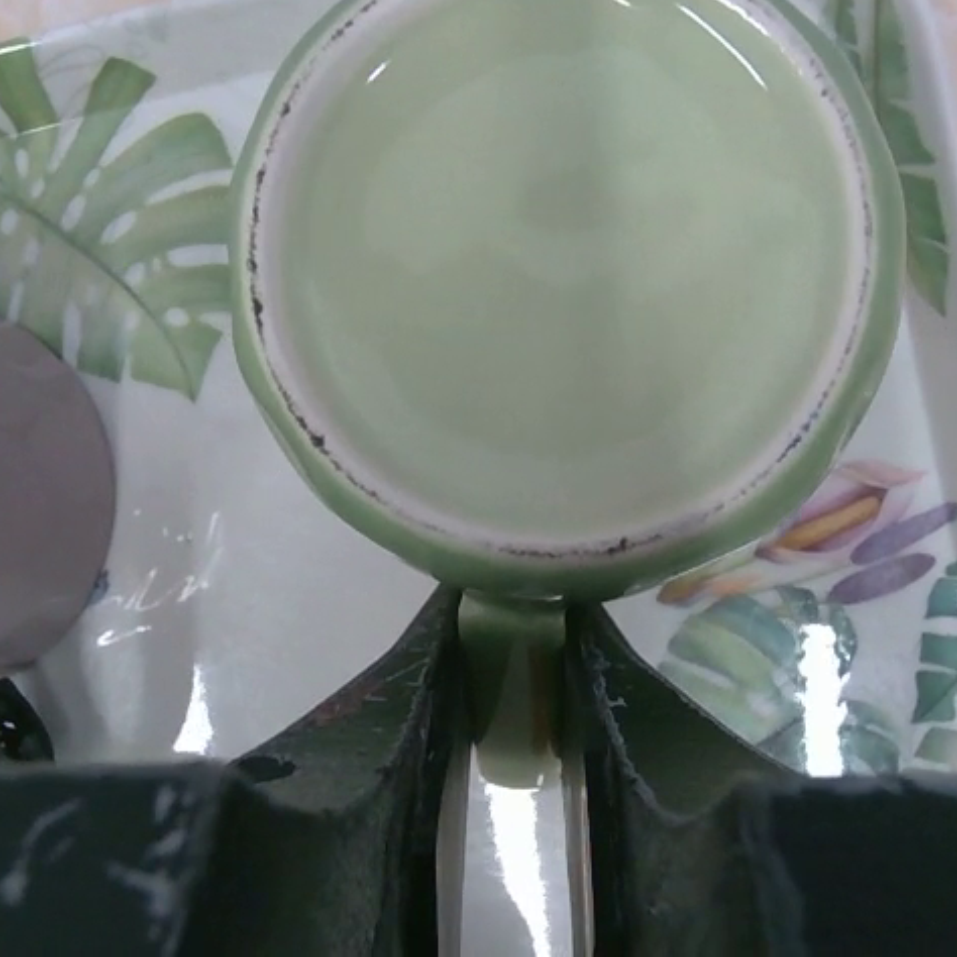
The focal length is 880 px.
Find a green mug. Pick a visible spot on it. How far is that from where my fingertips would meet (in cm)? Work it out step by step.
Where the fingertips would meet: pixel (520, 599), depth ~ 14.9 cm
Green mug: pixel (574, 271), depth ~ 9.4 cm
Ahead = object depth - fingertip depth = 9.4 - 14.9 = -5.5 cm
Right of the fingertips ~ 0.7 cm
Down from the fingertips ~ -4.3 cm
Total distance = sqrt(ahead**2 + right**2 + down**2) = sqrt((-5.5)**2 + 0.7**2 + (-4.3)**2) = 7.0 cm
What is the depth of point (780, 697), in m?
0.183
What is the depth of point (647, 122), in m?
0.095
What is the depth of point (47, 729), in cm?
19.8
